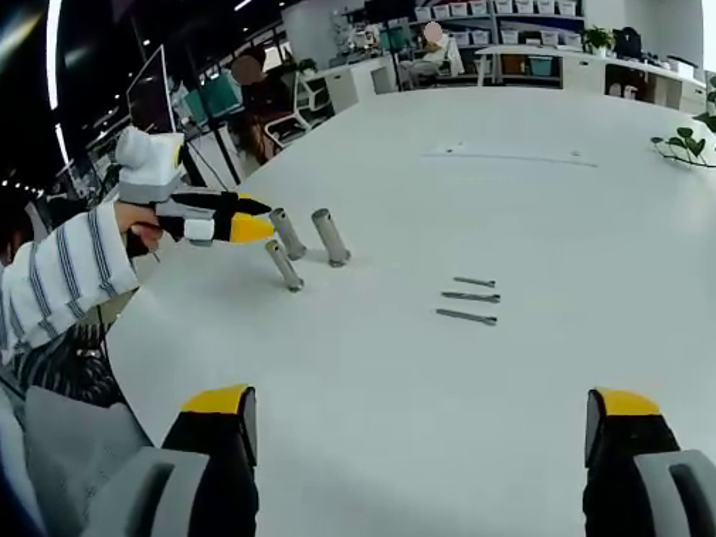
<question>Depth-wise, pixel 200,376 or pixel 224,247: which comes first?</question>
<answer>It's pixel 200,376.</answer>
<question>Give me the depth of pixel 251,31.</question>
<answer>Close to 438.0 cm.</answer>
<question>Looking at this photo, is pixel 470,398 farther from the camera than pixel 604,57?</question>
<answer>no</answer>
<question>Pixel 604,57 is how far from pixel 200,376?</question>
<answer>About 349.4 cm apart.</answer>
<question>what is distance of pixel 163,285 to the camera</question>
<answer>43.7 cm from the camera.</answer>
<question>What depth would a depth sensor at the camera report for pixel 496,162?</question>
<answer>Roughly 40.6 cm from the viewpoint.</answer>
